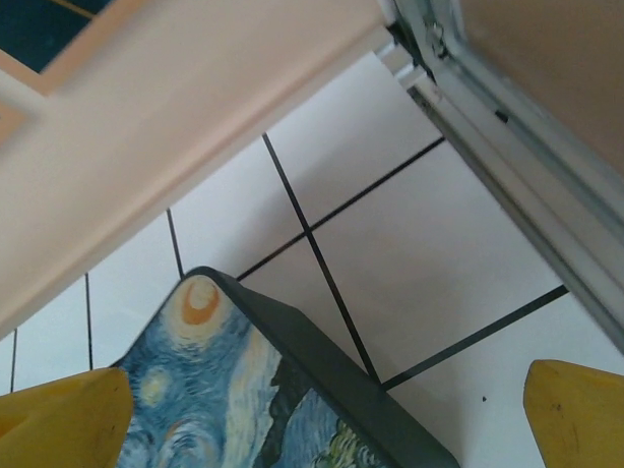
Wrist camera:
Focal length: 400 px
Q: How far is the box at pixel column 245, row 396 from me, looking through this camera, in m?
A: The depth is 0.138 meters.
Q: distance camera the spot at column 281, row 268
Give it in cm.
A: Somewhere near 24.6 centimeters.
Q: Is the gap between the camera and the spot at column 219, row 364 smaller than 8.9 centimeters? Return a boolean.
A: False
